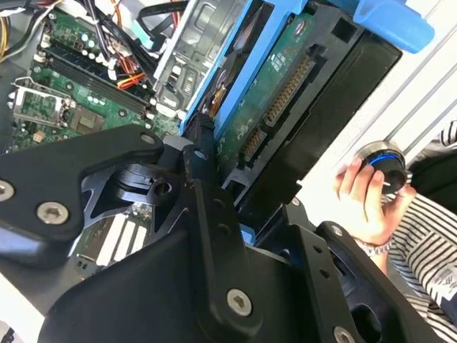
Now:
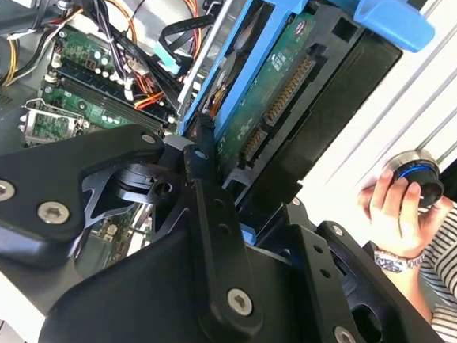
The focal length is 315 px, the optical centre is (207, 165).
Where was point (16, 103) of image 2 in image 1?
[6, 80]
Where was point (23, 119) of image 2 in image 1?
[12, 96]
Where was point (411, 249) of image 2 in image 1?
[377, 234]
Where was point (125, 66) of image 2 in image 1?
[109, 47]
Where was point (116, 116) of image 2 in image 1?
[102, 97]
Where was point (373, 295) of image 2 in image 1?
on the gripper
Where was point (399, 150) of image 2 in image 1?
[370, 140]
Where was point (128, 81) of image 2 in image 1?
[112, 62]
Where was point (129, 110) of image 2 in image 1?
[113, 91]
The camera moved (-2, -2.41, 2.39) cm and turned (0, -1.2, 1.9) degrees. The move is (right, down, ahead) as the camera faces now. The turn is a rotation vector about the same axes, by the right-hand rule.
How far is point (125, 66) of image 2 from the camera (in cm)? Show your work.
Same point in image 1: (109, 47)
Lens distortion: small
Corrected for the turn = (109, 47) rotated by (0, 1.2, -1.9) degrees = (112, 51)
Parallax in y = 51 − 66 = -15 px
Pixels from centre = 51 − 165 = -114 px
Depth = (focal length × move down − pixels from centre × move ahead) ÷ parallax = (315 × (-2.41) − (-114) × 2.39) ÷ (-15) = (-759.15 − (-272.46)) ÷ (-15) = -486.69 ÷ (-15) = 32.4 cm
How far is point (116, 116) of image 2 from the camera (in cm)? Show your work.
Same point in image 1: (102, 97)
Lens distortion: small
Corrected for the turn = (102, 97) rotated by (0, 1.2, -1.9) degrees = (107, 101)
Parallax in y = 101 − 116 = -15 px
Pixels from centre = 101 − 165 = -64 px
Depth = (focal length × move down − pixels from centre × move ahead) ÷ parallax = (315 × (-2.41) − (-64) × 2.39) ÷ (-15) = (-759.15 − (-152.96)) ÷ (-15) = -606.19 ÷ (-15) = 40.4 cm
